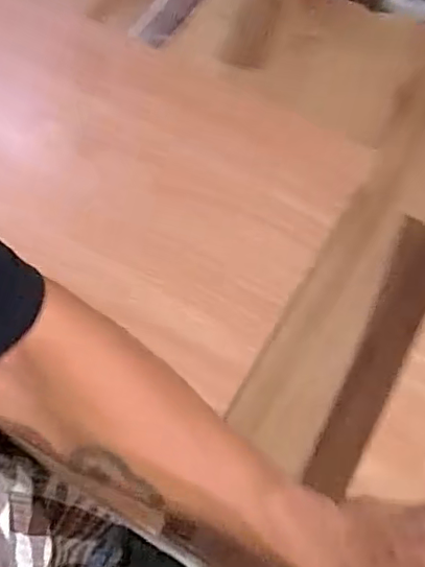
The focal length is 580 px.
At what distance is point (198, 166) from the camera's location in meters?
0.531

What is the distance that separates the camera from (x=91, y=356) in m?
0.313

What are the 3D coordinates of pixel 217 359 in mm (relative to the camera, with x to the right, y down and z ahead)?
(5, 60, 474)

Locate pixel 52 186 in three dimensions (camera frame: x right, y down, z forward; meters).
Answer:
(-0.150, -0.092, 0.550)

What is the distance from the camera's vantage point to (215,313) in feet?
1.594

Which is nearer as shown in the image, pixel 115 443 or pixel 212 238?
pixel 115 443

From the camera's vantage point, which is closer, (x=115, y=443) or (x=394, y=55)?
(x=115, y=443)

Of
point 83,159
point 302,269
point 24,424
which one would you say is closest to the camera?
point 24,424

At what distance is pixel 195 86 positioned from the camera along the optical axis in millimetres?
558

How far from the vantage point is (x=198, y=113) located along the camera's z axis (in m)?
0.544

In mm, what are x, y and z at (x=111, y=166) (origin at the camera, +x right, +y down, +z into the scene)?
(-95, -111, 547)

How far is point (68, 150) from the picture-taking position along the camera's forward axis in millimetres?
557

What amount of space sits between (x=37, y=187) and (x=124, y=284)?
0.136 metres

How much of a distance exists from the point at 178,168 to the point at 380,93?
0.731 feet

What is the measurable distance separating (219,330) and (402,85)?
0.311 meters

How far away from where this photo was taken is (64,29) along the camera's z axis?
60.4 cm

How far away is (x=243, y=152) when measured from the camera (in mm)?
545

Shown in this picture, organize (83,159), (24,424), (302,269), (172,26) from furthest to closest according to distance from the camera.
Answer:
(172,26) > (83,159) > (302,269) > (24,424)

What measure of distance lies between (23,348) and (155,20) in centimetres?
45.4

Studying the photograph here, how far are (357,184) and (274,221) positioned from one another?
0.084 m

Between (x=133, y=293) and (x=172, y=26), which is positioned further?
(x=172, y=26)

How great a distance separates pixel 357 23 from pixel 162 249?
32.2cm

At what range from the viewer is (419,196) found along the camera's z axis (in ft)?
1.721
